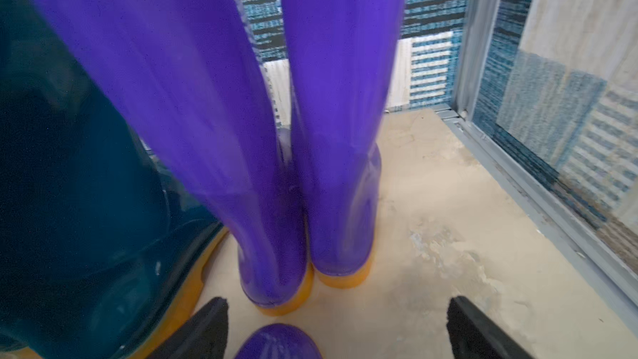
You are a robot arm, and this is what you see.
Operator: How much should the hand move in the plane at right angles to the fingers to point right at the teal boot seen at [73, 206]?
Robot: Shift it 0.16 m left and 0.01 m up.
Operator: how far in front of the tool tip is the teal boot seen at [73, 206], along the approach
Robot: About 0.06 m along the axis.
